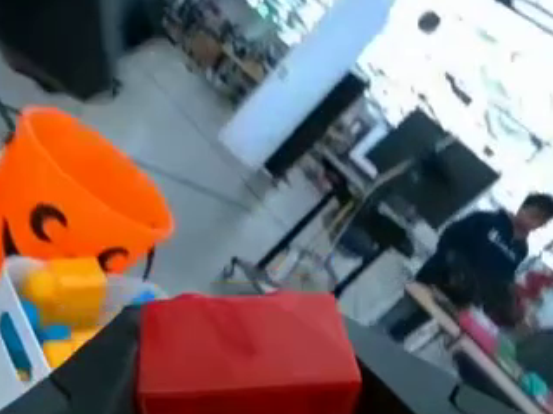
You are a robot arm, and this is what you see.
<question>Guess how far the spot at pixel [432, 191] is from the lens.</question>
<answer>3.33 m</answer>
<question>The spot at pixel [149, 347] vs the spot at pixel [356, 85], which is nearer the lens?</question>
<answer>The spot at pixel [149, 347]</answer>
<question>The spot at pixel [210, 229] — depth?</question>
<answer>4.10 m</answer>
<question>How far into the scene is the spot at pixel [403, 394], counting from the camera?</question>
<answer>0.07 m</answer>
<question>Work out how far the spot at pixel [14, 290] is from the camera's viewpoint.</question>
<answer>0.39 m</answer>
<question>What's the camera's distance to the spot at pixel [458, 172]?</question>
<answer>3.27 m</answer>
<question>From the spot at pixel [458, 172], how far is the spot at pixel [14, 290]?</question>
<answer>3.11 m</answer>
